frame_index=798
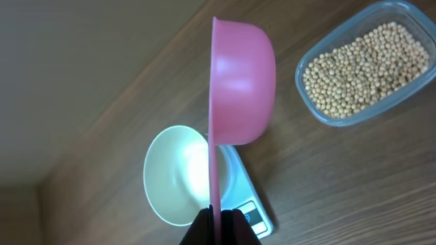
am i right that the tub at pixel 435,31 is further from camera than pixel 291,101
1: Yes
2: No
2
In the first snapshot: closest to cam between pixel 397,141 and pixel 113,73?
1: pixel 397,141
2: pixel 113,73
1
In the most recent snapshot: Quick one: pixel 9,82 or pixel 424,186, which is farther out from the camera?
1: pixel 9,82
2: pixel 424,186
1
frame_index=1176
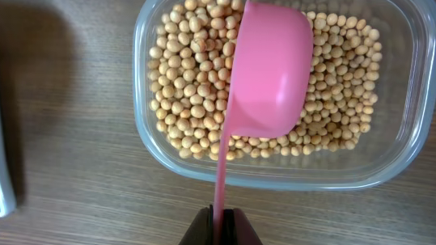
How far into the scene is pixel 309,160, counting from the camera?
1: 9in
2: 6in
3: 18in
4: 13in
2
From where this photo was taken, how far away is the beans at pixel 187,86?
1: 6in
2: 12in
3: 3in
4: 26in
1
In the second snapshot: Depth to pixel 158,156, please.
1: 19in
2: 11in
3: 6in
3
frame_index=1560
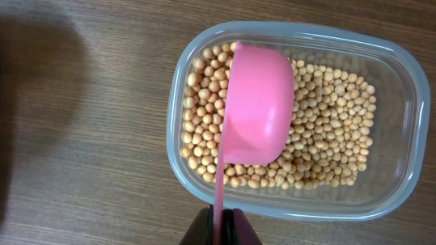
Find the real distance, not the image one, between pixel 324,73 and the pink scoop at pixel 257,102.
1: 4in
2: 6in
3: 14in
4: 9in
1
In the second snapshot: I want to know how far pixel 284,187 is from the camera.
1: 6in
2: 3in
1
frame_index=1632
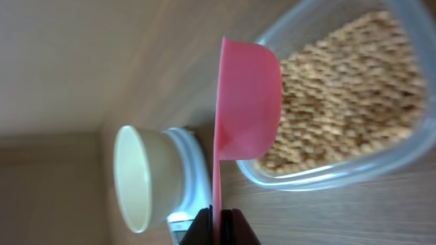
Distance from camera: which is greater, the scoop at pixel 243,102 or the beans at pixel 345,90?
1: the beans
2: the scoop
1
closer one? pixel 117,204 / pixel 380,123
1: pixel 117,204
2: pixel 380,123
2
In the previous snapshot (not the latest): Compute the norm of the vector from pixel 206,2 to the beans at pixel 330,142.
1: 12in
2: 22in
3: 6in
3
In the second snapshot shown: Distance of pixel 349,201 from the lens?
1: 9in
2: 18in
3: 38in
1
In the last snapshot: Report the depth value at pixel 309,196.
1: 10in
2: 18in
1
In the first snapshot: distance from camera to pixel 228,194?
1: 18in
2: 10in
1
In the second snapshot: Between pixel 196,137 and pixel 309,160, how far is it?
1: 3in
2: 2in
1
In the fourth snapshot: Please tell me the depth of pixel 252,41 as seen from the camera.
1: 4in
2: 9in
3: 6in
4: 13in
4
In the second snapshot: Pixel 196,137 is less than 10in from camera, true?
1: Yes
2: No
1
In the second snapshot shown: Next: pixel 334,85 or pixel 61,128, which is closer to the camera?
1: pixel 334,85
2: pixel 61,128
1
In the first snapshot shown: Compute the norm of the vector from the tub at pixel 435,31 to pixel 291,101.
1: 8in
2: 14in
1
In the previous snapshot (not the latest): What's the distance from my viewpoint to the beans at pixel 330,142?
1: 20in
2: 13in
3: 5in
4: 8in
4
